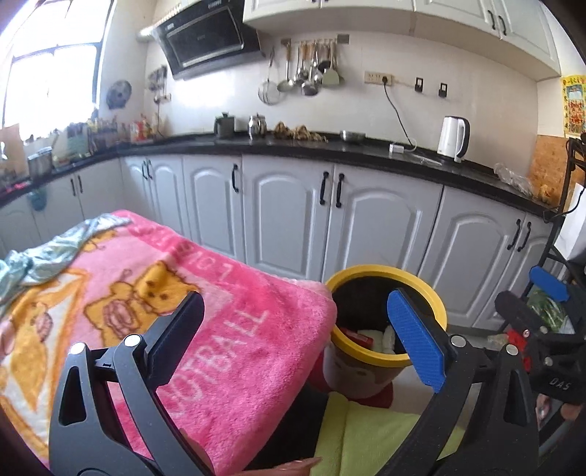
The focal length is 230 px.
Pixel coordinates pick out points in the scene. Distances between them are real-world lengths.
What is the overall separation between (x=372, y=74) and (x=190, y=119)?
1453 millimetres

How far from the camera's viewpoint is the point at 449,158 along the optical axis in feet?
2.804

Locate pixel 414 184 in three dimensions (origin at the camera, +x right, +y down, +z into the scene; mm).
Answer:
(407, -162, 669)

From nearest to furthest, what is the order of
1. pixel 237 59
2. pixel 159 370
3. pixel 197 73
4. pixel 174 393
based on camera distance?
pixel 159 370 → pixel 174 393 → pixel 237 59 → pixel 197 73

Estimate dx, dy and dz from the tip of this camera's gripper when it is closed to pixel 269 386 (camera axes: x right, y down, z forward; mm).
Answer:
(-26, 139, 82)

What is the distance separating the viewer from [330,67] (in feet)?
3.305

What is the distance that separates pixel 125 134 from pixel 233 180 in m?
1.698

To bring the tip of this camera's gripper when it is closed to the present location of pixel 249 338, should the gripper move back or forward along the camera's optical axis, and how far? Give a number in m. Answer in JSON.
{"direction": "forward", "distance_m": 0.146}

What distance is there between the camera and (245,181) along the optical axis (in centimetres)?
94.0

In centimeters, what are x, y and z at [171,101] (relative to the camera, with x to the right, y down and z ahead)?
(-111.0, -120.5, 159.6)

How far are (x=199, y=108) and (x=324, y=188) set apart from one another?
1.413m

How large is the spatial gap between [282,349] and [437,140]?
1279 mm

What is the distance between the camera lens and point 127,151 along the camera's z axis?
48.62 inches

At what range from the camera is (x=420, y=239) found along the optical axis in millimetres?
731

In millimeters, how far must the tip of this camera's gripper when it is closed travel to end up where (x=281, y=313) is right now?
203

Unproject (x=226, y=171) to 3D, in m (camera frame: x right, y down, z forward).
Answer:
(-0.299, -0.278, 0.962)

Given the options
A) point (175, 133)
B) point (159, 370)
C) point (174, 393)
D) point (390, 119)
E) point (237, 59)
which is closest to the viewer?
point (159, 370)

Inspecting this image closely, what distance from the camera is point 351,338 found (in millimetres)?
500

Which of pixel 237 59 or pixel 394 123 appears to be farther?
pixel 237 59

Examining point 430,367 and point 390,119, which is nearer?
point 430,367

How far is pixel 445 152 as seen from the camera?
0.864 meters

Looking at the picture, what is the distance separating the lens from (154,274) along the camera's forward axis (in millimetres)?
358

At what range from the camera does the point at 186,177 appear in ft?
3.552

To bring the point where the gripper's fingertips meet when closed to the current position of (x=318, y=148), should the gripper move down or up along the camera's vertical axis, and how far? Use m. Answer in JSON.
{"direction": "up", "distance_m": 0.327}

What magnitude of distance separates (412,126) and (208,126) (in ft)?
4.736

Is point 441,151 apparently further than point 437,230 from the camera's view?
Yes

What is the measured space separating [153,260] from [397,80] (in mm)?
1368
